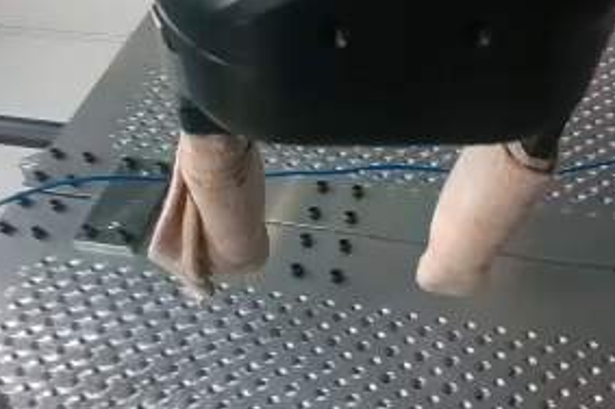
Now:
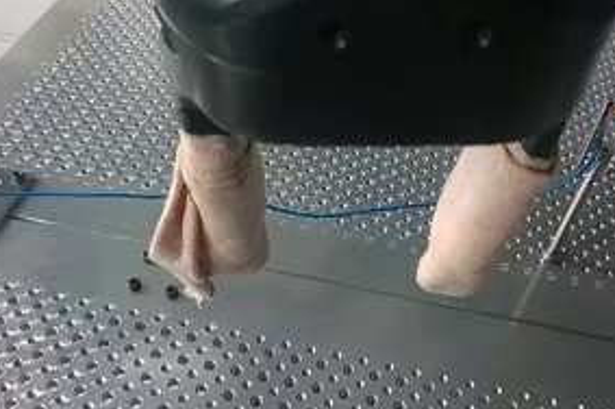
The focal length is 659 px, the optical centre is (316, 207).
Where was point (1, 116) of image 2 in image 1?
[132, 107]
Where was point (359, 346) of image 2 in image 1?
[552, 325]
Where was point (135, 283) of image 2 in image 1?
[297, 269]
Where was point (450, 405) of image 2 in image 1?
out of view
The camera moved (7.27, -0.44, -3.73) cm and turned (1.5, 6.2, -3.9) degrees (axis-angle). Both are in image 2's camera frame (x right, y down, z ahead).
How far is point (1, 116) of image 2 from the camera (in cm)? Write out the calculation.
In image 1: (132, 107)
Lens distortion: small
Corrected for the turn = (132, 107) rotated by (-1.5, -6.2, 3.9) degrees = (60, 106)
Shift in x = 60 - 1 = 59 px
Pixels from centre = 60 - 316 = -256 px
Depth = (focal length * move right - pixels from centre * move ahead) / shift = (659 * 7.27 - (-256) * (-3.73)) / 59 = (4790.93 - 954.88) / 59 = 3836.05 / 59 = 65.0 cm
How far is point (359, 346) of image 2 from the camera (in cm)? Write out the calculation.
In image 1: (552, 325)
Lens distortion: small
Corrected for the turn = (552, 325) rotated by (-1.5, -6.2, 3.9) degrees = (467, 352)
Shift in x = 467 - 359 = 108 px
Pixels from centre = 467 - 316 = 151 px
Depth = (focal length * move right - pixels from centre * move ahead) / shift = (659 * 7.27 - 151 * (-3.73)) / 108 = (4790.93 - (-563.23)) / 108 = 5354.16 / 108 = 49.6 cm
